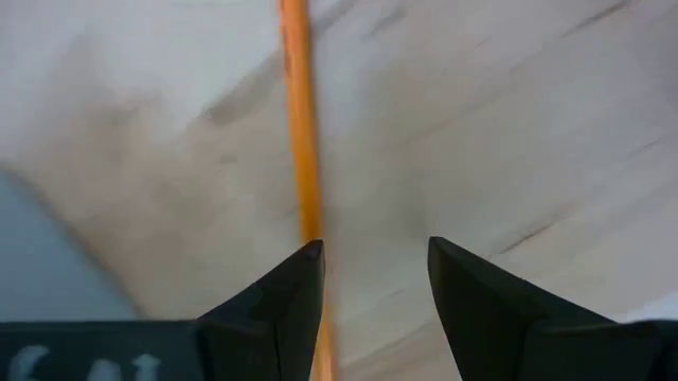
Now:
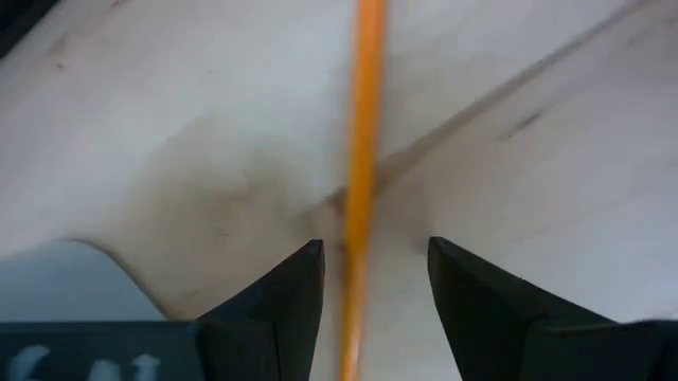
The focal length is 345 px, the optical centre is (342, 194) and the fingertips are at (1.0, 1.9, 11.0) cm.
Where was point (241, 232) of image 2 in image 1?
[130, 150]
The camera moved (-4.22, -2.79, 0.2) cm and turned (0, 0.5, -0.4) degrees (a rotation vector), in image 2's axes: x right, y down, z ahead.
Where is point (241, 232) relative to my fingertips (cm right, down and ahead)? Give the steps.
Match in image 1: (130, 150)
Lens distortion: small
Without the rotation = (130, 150) rotated by (0, -0.5, 0.4) degrees = (126, 148)
Disparity in x = 126 - 241 = -115 px
Pixels from centre = 126 - 342 = -216 px
Depth = (focal length × move right - pixels from centre × move ahead) / disparity = (345 × (-4.22) - (-216) × 0.2) / (-115) = (-1455.9 - (-43.2)) / (-115) = -1412.7 / (-115) = 12.3 cm
Right of the camera = (x - centre x) × depth / focal length = (241 - 342) × 12.3 / 345 = -3.6 cm
Down from the camera = (y - centre y) × depth / focal length = (232 - 194) × 12.3 / 345 = 1.4 cm
From the fingertips = (right, down, depth) - fingertips = (-3.6, 1.4, 12.3) - (1.0, 1.9, 11.0) = (-4.6, -0.5, 1.3) cm
Would closing now pinch that exact spot? maybe
